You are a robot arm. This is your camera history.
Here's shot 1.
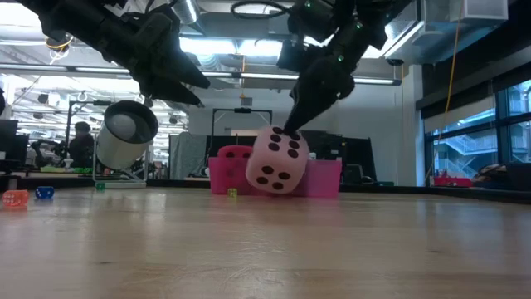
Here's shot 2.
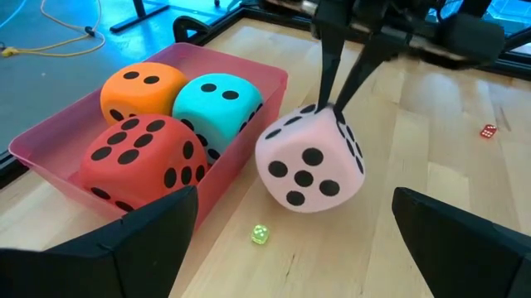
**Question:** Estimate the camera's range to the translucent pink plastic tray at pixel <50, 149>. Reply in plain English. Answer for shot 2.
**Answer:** Roughly 29.1 cm from the viewpoint.

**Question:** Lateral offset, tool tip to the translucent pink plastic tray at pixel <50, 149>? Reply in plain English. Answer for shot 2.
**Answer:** Approximately 25.0 cm left.

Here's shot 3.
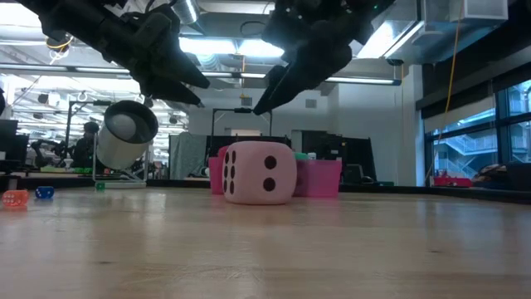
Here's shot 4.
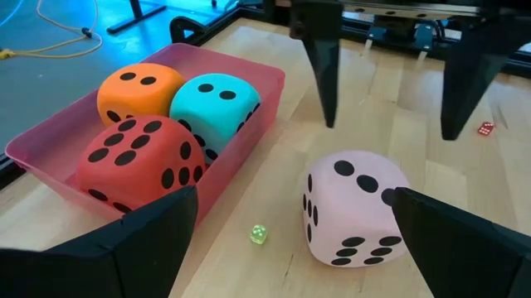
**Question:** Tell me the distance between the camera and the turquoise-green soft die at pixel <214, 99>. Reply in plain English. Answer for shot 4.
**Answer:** Close to 27.5 cm.

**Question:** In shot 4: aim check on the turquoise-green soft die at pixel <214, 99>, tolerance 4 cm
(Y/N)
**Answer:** N

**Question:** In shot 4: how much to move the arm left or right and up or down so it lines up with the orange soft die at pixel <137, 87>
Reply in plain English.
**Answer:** About 14.7 cm left and 2.4 cm up.

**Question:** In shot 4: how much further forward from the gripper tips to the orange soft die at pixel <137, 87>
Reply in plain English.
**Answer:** Around 18.8 cm to go.

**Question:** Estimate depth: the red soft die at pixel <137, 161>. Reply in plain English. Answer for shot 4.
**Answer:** 19.9 cm from the camera.

